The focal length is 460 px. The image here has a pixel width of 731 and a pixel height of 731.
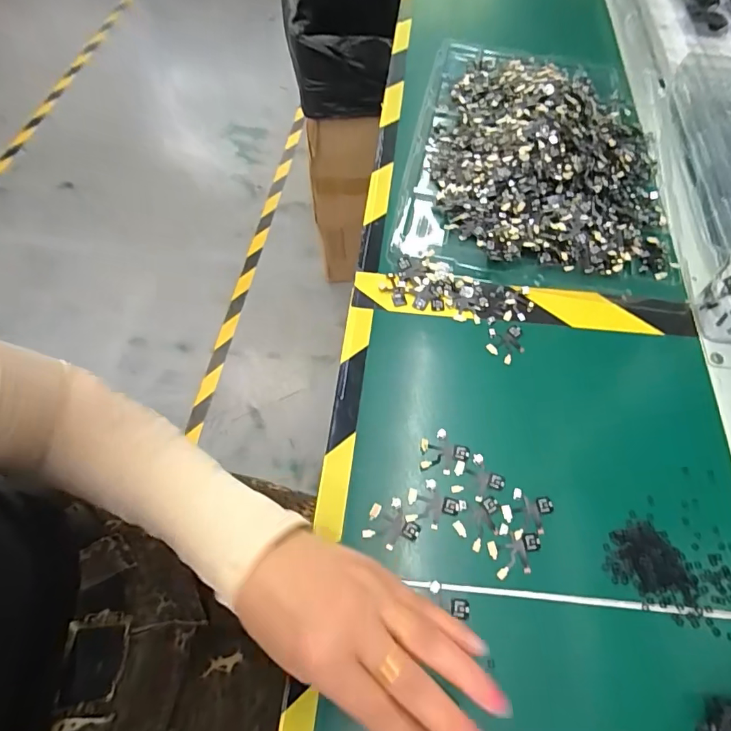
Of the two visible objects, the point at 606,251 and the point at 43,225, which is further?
the point at 43,225

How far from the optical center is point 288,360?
4.260 feet

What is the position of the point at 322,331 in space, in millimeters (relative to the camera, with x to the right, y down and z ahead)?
(-117, -96, 1326)

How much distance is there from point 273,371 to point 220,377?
0.442 ft

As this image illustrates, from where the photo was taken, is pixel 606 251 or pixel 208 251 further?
pixel 208 251

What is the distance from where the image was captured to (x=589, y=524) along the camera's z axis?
30.9 centimetres

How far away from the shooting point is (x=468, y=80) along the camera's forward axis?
1.824 feet

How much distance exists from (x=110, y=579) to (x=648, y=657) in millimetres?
384

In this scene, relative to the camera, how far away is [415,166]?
0.489 meters

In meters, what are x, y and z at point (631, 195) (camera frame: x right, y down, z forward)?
(0.273, -0.175, 0.458)

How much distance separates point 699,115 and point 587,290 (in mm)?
267

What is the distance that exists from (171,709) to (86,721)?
7.5 centimetres

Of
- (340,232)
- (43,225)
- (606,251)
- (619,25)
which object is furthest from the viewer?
(43,225)

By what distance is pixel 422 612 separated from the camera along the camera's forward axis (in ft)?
0.765

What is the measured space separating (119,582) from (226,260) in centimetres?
121.2

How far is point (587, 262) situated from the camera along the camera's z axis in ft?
1.355

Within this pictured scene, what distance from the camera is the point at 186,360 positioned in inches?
50.54

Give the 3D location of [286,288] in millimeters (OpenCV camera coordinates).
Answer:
(-233, -233, 1416)

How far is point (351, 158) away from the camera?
1047 mm

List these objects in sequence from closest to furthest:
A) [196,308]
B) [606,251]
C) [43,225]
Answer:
[606,251] → [196,308] → [43,225]

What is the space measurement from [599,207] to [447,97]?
0.780 feet

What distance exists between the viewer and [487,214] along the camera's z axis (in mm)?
442

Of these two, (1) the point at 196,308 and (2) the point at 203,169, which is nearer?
(1) the point at 196,308
